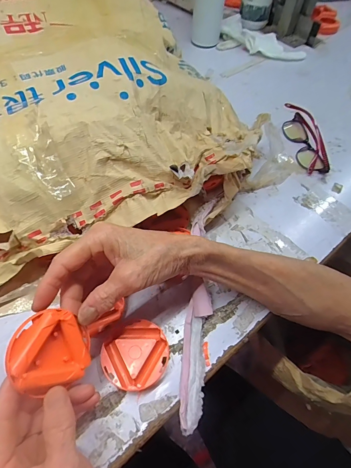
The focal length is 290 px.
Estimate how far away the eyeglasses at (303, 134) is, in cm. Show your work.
Endpoints: (287, 103), (323, 174)
Actual span ≈ 12.6 cm
Span in the image = √((323 − 287)² + (174 − 103)²) = 80 px
Depth = focal length × actual span / span in the image = 290 × 12.6 / 80 = 45.7 cm
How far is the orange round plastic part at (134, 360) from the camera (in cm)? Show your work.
Endpoints: (135, 321), (135, 391)
Actual span ≈ 6.9 cm
Span in the image = 391 − 321 = 70 px
Depth = focal length × actual span / span in the image = 290 × 6.9 / 70 = 28.6 cm
